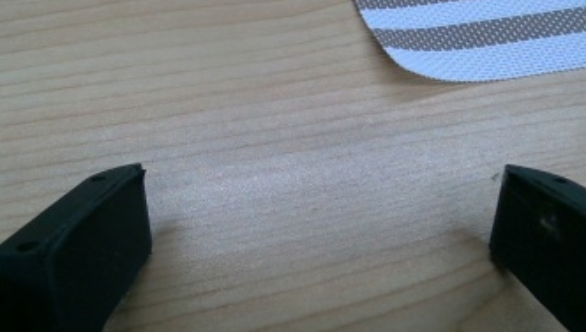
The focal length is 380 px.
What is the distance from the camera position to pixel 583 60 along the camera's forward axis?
0.423 feet

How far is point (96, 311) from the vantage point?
67 millimetres

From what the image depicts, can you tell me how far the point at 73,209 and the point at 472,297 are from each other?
9.2cm

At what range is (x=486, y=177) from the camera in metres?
0.11

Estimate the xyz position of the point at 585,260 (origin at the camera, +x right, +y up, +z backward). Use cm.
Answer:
(5.1, -1.7, -6.8)

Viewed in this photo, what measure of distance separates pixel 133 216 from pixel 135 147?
0.04 meters

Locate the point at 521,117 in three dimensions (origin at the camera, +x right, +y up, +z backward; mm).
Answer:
(71, 15, -120)

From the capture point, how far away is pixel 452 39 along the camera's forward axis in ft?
0.43

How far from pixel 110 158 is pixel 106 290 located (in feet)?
0.17

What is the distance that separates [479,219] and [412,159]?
0.02 meters

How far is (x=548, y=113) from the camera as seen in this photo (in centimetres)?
12.1

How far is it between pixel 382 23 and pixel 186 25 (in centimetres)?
6.9

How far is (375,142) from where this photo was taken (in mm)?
115

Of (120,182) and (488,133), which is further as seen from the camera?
(488,133)

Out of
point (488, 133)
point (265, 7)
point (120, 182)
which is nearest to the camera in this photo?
point (120, 182)

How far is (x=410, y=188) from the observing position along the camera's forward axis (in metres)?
0.11

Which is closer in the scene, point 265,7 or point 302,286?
point 302,286

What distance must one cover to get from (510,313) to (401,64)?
0.08 m

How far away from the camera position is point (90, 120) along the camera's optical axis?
115 mm

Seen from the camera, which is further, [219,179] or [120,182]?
[219,179]

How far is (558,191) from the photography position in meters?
0.07

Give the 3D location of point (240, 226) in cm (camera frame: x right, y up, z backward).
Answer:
(-1.4, -1.6, -10.2)

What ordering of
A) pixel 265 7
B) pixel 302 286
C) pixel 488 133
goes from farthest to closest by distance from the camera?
pixel 265 7 > pixel 488 133 > pixel 302 286
